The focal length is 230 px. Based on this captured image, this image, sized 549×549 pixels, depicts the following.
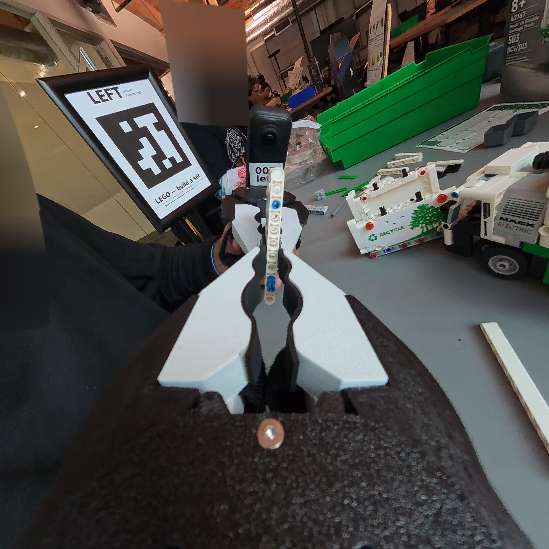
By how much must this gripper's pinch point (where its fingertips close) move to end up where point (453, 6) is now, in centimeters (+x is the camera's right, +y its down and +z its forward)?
(240.5, -358.2, 293.9)

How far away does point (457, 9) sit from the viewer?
226.8 centimetres

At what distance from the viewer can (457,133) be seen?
40.0 centimetres

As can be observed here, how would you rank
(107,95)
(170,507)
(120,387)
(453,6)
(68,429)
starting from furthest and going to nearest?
(453,6) > (107,95) > (68,429) > (120,387) > (170,507)

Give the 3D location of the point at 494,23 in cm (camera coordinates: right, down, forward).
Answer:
(240.5, -274.5, 251.4)

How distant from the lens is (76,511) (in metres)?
0.040

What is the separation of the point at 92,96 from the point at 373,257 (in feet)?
1.974

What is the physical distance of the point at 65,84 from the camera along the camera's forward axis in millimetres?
417

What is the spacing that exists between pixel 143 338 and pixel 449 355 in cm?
33.9

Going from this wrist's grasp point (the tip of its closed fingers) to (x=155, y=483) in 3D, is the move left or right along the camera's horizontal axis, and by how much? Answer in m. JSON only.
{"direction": "left", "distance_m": 0.021}

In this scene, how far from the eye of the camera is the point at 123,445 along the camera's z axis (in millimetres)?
51

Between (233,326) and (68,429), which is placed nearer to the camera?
(233,326)

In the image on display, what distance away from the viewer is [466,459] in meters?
0.049

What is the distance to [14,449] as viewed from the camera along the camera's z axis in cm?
18.2

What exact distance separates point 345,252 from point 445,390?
0.185m

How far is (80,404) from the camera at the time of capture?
0.227m

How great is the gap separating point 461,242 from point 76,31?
4178mm

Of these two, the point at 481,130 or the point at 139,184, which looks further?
the point at 139,184

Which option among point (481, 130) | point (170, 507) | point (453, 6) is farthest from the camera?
point (453, 6)

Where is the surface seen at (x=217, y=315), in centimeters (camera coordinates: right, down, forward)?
(-2.1, 1.5, 8.5)

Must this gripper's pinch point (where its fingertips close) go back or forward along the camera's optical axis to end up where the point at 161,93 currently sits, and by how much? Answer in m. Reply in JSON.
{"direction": "forward", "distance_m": 0.409}

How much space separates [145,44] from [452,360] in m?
5.832

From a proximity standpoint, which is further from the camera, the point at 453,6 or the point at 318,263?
the point at 453,6

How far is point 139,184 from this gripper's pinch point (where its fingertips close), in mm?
506

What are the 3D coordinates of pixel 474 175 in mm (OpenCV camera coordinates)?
(154, -76, 177)

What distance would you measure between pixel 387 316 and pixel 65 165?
2.582 meters

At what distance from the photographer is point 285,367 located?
210mm
